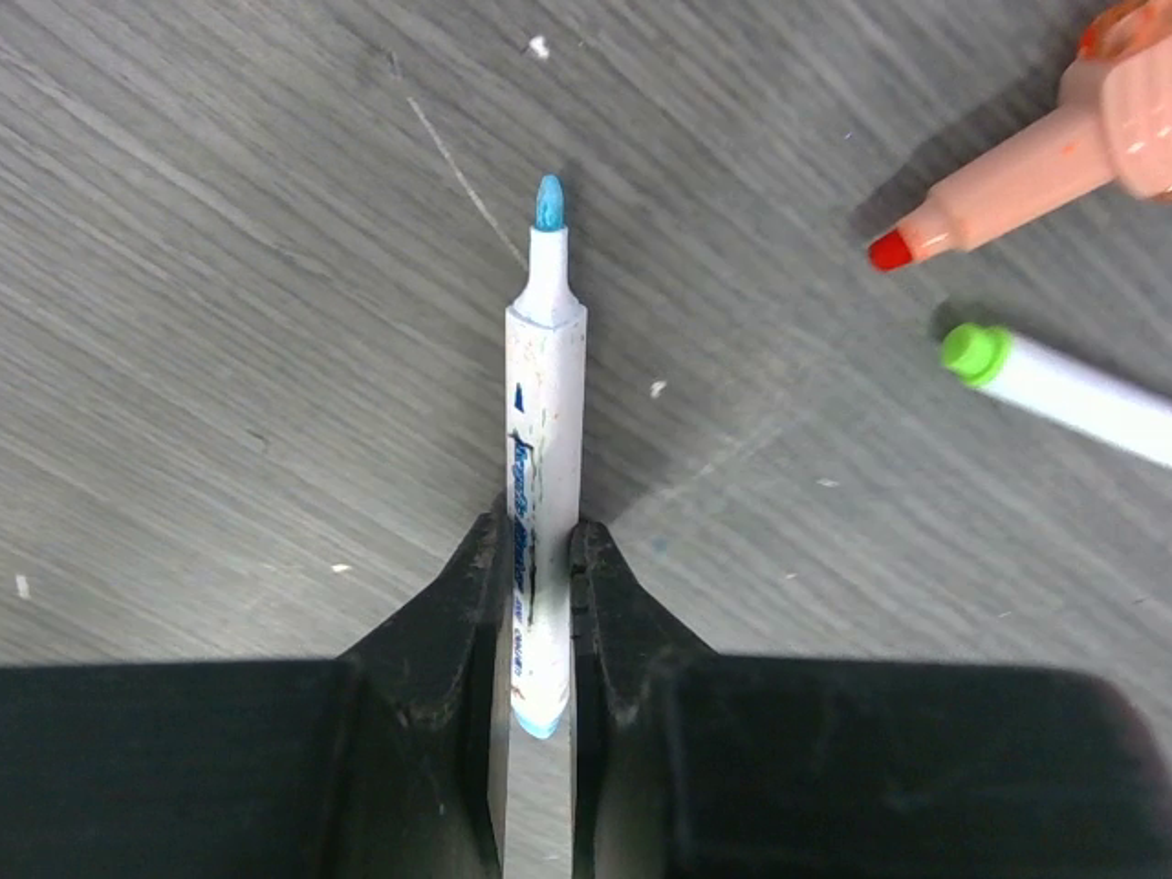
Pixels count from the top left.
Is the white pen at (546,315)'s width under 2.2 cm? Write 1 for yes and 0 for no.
1
